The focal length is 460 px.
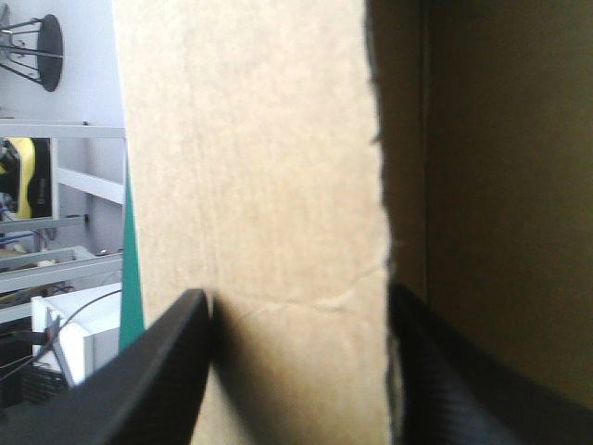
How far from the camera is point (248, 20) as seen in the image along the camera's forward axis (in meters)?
0.097

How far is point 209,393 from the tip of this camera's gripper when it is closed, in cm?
3.0

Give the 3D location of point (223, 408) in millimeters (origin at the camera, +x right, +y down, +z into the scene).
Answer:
(-18, 53, 117)

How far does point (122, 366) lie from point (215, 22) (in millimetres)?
75

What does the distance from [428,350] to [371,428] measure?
0.79 inches

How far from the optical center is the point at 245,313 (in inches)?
4.27

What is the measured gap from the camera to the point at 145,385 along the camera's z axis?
2.92 inches

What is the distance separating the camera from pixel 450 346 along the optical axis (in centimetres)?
8.6

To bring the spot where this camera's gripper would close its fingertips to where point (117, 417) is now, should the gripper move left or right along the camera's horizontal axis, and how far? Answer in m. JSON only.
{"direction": "left", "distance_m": 0.026}

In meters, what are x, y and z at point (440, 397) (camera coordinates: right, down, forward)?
(0.025, 0.034, 0.079)

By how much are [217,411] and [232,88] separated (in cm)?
8.2

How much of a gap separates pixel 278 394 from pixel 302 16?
81mm

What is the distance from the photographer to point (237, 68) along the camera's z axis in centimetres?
10.2

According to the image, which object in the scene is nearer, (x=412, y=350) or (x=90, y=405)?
(x=90, y=405)

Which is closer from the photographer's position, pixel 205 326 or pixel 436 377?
pixel 436 377

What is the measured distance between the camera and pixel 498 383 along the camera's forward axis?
74 millimetres

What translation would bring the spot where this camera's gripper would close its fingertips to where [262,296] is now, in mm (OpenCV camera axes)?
(-8, -9, -15)

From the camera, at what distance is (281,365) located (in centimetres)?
10.3

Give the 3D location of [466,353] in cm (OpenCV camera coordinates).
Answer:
(3.1, 2.8, 8.3)

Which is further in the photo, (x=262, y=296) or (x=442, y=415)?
(x=262, y=296)

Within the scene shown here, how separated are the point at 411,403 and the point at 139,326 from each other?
1.713 feet

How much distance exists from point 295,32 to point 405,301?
0.205ft

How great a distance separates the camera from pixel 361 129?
3.27 inches

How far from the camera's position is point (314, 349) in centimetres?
9.8
